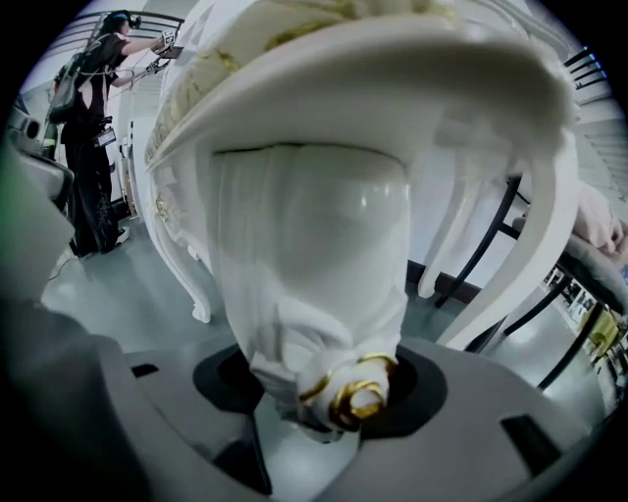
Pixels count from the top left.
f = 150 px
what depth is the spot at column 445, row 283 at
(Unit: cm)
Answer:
51.2
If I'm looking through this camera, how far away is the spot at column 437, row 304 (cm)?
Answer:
49.7
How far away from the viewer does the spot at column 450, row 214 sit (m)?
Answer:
0.400
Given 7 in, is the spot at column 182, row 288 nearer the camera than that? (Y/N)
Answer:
N
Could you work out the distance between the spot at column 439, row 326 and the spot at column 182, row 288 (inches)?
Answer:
40.0
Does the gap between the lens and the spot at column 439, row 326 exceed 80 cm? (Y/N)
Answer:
N
